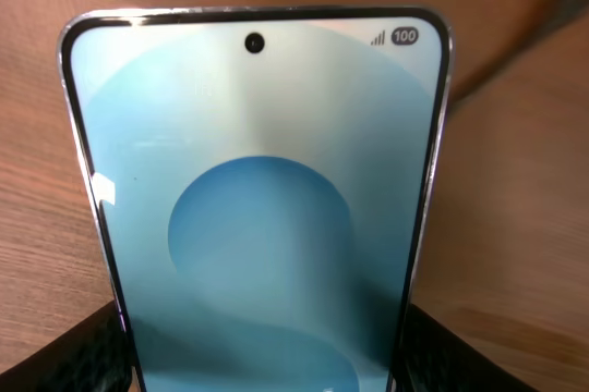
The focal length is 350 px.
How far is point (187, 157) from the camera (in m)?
0.073
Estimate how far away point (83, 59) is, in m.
0.067
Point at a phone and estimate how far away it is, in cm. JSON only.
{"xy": [257, 112], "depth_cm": 7.0}
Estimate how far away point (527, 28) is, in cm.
13.7
